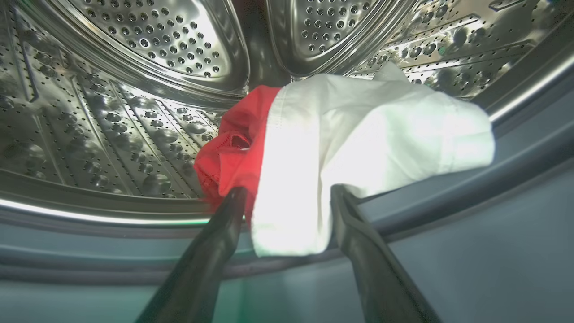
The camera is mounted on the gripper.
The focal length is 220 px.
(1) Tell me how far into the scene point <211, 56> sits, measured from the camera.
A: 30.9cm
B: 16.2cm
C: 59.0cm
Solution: A
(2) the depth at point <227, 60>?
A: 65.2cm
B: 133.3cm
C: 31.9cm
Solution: C
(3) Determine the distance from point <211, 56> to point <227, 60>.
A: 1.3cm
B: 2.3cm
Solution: B
